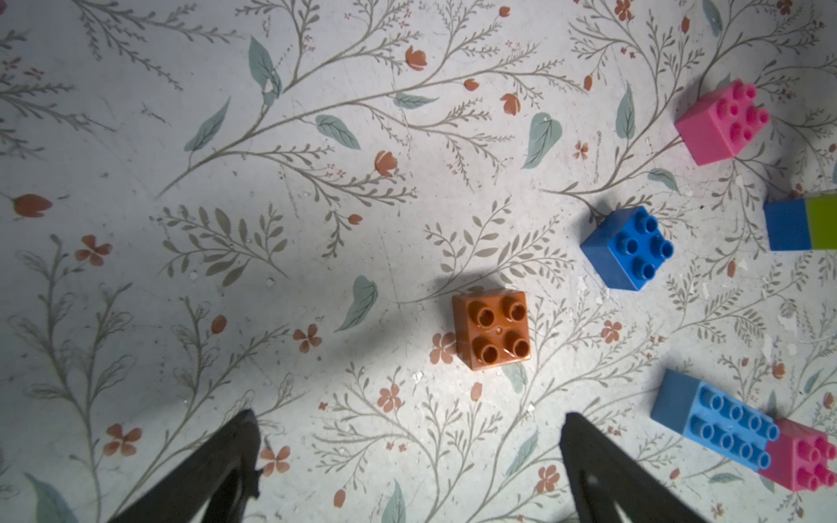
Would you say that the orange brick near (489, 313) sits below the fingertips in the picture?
No.

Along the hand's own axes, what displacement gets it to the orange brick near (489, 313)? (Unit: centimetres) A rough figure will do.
Right 3 cm, up 1 cm, forward 5 cm.

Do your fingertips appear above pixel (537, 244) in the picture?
No.

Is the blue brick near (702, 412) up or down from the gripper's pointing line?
Down.

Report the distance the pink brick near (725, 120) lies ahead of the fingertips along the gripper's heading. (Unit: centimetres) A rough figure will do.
Approximately 12 cm.

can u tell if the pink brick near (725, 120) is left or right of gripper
Right.

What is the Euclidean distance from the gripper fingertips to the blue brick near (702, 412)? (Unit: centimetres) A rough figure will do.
Approximately 18 cm.

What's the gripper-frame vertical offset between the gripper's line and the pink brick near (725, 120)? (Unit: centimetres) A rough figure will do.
Up 8 cm.

